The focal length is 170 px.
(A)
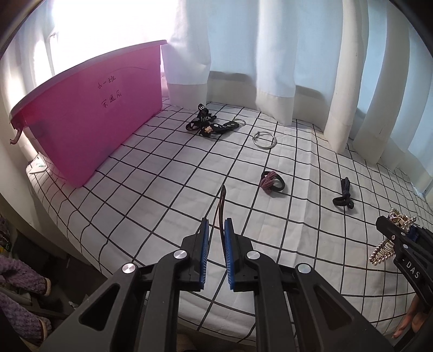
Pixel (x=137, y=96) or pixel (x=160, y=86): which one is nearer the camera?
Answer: Pixel (x=137, y=96).
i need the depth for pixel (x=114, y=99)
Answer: Roughly 22.3 centimetres.
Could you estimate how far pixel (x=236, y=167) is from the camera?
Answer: Roughly 24.7 centimetres.
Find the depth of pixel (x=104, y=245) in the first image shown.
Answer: Roughly 15.9 centimetres.
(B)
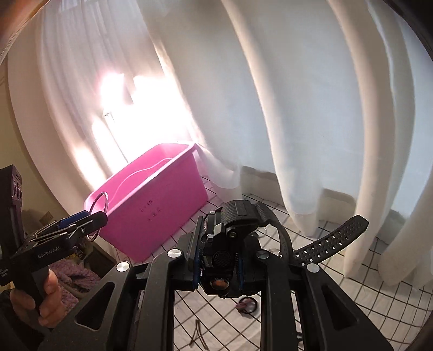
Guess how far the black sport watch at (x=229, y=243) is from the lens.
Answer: Roughly 8.4 centimetres.
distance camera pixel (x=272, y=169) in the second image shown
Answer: Roughly 36.6 centimetres.
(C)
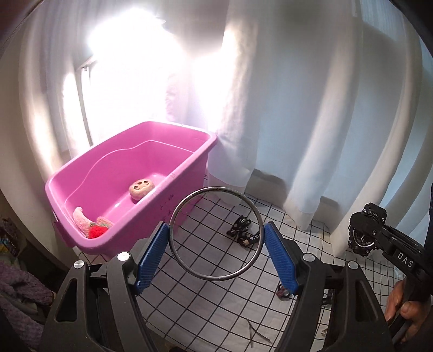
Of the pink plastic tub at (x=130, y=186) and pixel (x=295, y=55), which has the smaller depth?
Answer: Pixel (x=295, y=55).
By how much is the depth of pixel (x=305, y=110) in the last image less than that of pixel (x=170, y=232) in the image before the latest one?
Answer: 12.0 centimetres.
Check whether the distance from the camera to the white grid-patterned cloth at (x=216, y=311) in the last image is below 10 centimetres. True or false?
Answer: False.
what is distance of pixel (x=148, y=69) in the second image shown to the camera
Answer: Roughly 38.2 centimetres.
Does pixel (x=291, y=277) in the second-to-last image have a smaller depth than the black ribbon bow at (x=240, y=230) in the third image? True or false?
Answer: True.
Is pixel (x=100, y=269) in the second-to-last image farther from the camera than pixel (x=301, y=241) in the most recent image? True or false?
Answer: True.
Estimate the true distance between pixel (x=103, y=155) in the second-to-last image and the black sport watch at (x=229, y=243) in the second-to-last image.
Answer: Roughly 73.9 centimetres.
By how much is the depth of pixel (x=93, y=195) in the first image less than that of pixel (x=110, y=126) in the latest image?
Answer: 30.7 centimetres.
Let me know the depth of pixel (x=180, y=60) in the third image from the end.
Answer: Roughly 29.9 centimetres.
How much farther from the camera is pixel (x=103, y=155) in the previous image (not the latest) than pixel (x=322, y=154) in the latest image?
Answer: 31.9 centimetres.
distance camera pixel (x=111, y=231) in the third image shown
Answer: Roughly 16.1 centimetres.
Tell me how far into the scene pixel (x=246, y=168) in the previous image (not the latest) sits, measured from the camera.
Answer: Roughly 43.7 centimetres.
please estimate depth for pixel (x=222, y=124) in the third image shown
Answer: Roughly 35.1 centimetres.
